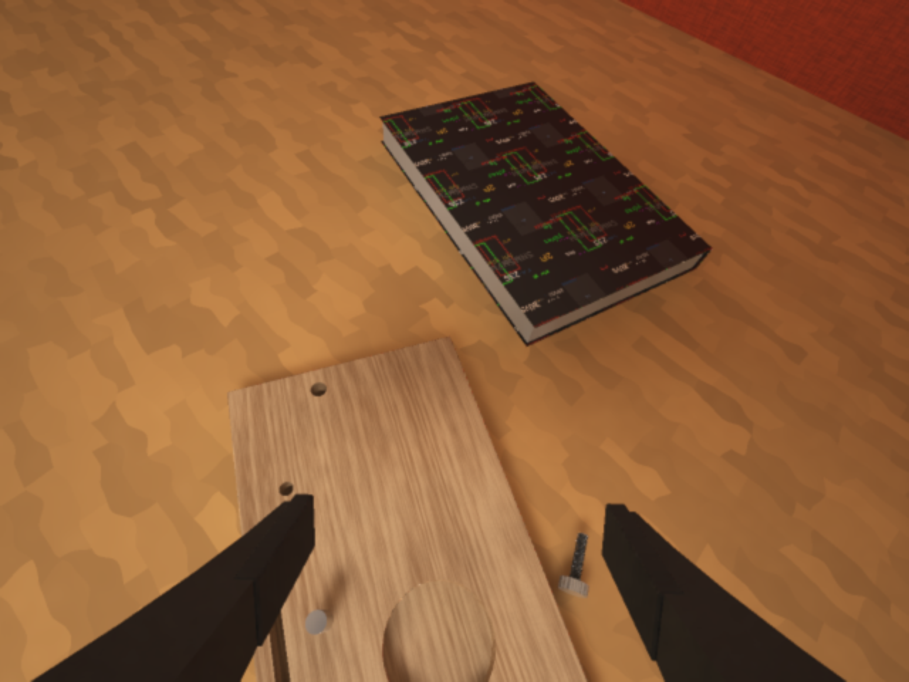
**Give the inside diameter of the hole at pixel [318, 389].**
0.3 in

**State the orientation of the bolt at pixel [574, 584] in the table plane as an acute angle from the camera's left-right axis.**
70°

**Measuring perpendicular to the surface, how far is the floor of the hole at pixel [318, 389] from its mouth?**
0.4 in

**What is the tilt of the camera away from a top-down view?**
32°

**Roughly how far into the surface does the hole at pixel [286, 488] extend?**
0.3 in

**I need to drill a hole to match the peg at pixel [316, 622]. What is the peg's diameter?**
0.3 in

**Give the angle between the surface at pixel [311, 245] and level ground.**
0°

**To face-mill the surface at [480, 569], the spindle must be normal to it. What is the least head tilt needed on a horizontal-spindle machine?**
90°

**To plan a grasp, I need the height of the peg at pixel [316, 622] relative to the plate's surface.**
0.6 in

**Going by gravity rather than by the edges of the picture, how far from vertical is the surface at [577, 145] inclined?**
90°

